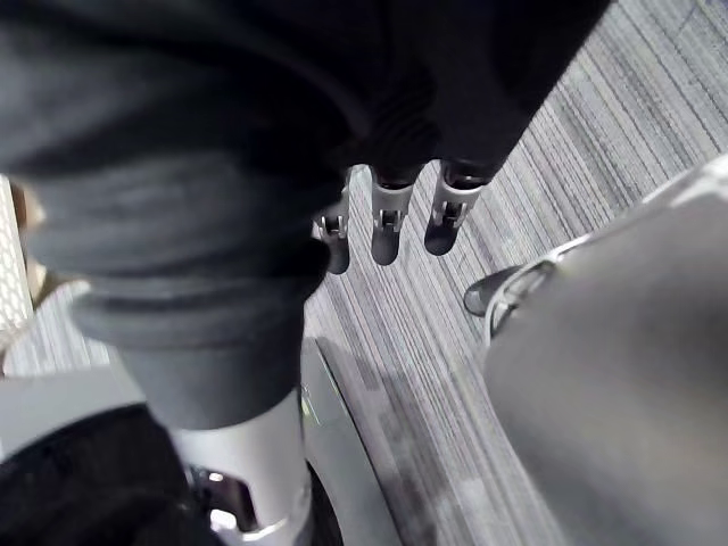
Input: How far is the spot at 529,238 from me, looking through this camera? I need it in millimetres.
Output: 567 mm or so.
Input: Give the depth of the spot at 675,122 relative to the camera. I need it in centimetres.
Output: Roughly 48.4 cm from the viewpoint.
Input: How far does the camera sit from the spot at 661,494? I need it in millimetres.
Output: About 104 mm from the camera.
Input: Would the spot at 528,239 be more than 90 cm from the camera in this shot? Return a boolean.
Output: False
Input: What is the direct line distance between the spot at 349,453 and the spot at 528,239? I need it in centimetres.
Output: Around 48.7 cm, point to point.
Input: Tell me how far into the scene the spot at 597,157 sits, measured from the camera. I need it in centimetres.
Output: Its depth is about 52.6 cm.
